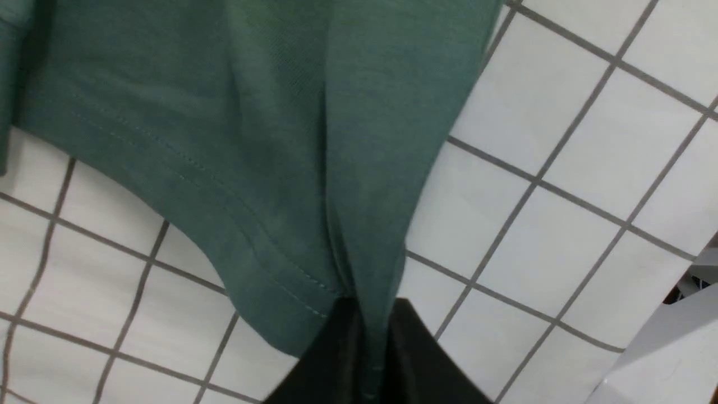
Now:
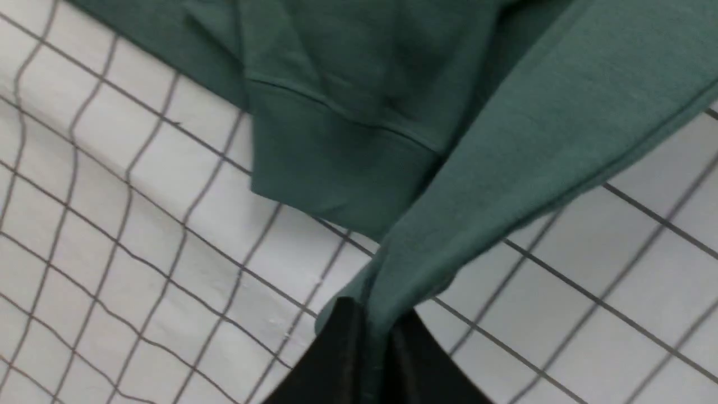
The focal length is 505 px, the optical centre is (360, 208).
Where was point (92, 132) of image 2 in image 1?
out of view
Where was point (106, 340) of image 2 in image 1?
out of view
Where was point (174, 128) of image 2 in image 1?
out of view
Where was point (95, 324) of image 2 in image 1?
out of view
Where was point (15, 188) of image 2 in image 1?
out of view
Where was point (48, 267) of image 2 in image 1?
out of view
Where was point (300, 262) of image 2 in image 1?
out of view
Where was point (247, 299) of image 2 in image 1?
out of view
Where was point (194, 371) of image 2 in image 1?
out of view
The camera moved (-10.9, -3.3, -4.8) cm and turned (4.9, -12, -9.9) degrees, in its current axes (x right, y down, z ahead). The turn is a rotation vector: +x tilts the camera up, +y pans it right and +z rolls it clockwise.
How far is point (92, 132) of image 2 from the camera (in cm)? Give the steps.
In image 1: out of view, so can't triangulate
Depth by eye ≈ 28.4 cm
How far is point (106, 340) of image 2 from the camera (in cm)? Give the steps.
In image 1: out of view, so can't triangulate
Depth by eye ≈ 33.3 cm
